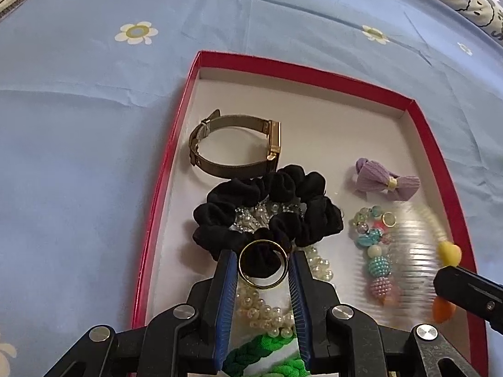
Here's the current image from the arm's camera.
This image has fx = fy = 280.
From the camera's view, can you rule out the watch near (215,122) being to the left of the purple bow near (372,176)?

no

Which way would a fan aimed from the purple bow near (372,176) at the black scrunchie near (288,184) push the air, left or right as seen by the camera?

left

